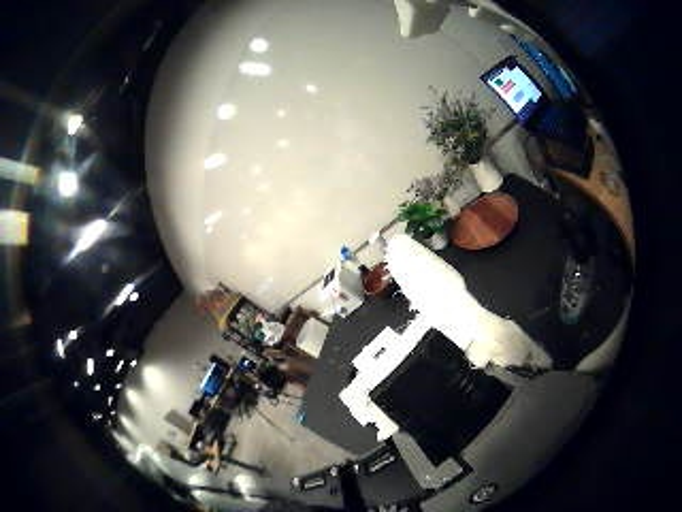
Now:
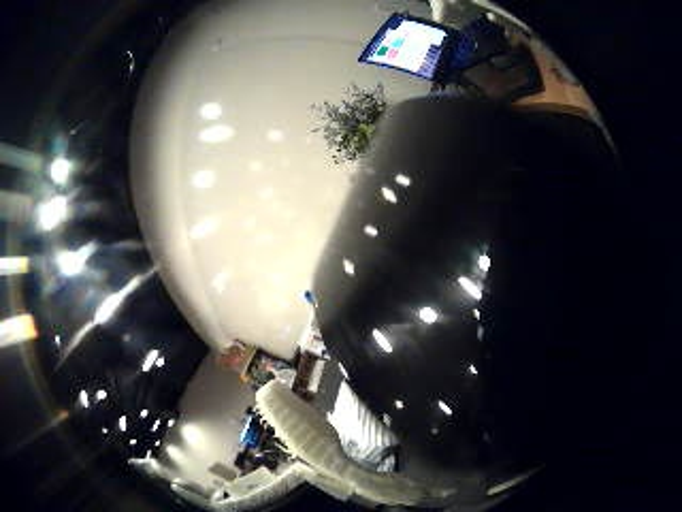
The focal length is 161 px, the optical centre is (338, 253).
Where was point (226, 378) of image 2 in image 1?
[197, 323]
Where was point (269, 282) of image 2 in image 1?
[289, 231]
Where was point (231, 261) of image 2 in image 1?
[252, 198]
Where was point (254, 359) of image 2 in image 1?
[235, 307]
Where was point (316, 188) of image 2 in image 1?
[387, 154]
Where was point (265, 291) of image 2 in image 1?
[280, 238]
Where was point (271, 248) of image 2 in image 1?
[310, 196]
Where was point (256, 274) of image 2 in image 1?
[278, 219]
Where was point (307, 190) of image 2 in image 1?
[378, 153]
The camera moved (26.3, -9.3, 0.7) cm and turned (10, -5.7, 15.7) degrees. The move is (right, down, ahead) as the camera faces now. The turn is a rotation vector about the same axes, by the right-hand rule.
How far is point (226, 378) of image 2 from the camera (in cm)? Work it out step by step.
Same point in image 1: (197, 323)
Lens distortion: too large to triangulate
Estimated depth ≈ 372.9 cm
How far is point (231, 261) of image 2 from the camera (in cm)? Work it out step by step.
Same point in image 1: (252, 198)
Lens distortion: too large to triangulate
Estimated depth ≈ 106.7 cm
